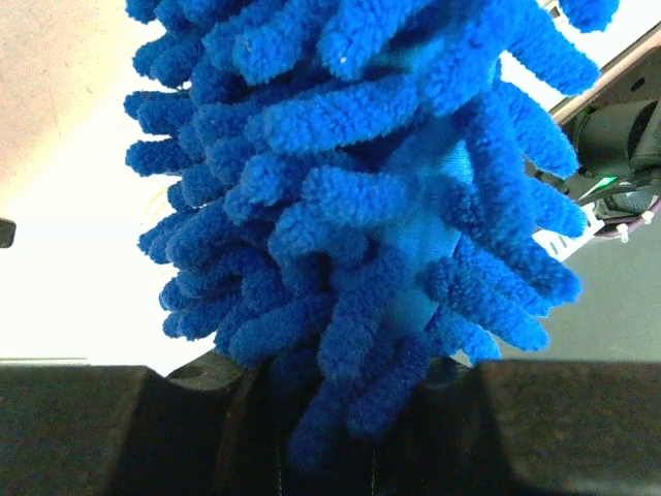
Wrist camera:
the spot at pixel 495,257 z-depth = 74 mm.
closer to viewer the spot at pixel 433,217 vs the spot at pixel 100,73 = The spot at pixel 433,217.
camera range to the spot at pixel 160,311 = 339 mm.
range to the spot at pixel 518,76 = 354 mm.
